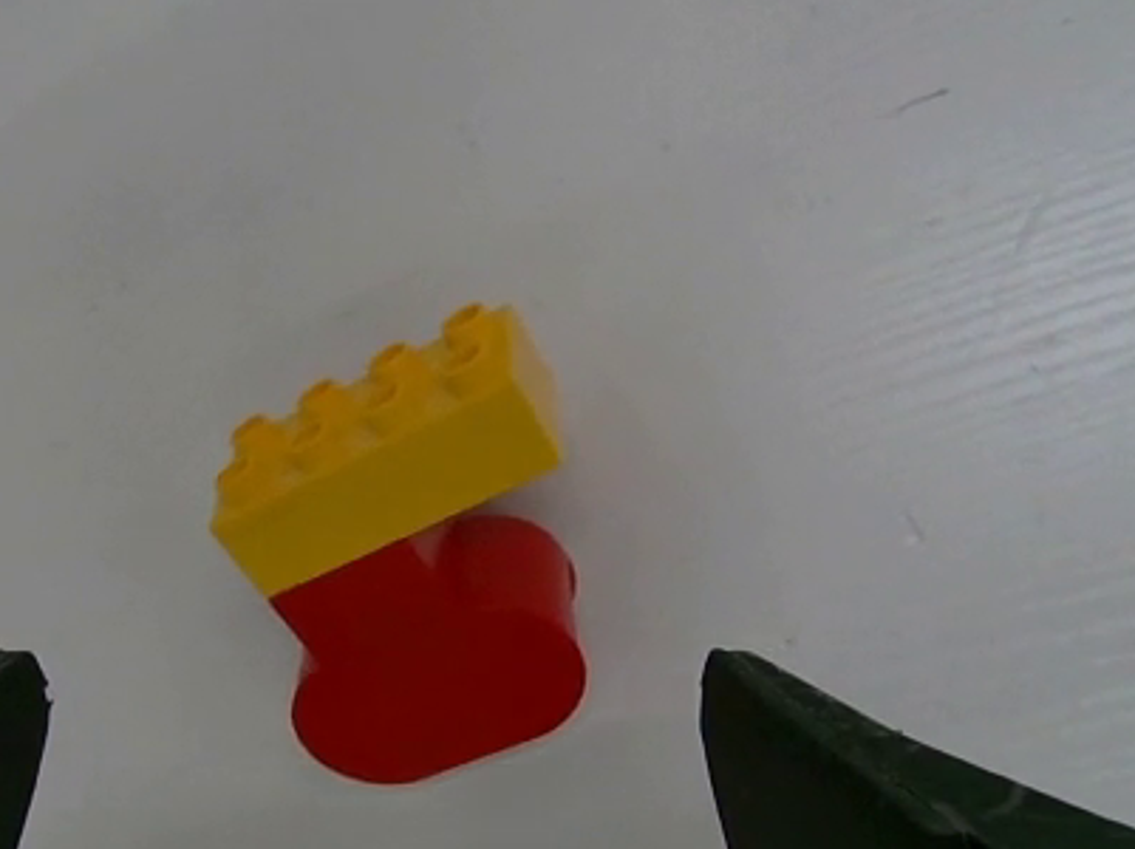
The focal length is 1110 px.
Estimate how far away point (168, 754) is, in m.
0.289
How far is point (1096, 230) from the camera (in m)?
0.213
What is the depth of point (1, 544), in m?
0.309
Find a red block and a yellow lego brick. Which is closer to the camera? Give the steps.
Red block: pixel (445, 663), depth ≈ 21.9 cm
Yellow lego brick: pixel (445, 425), depth ≈ 18.8 cm
Depths: 18.8 < 21.9
Closer: yellow lego brick
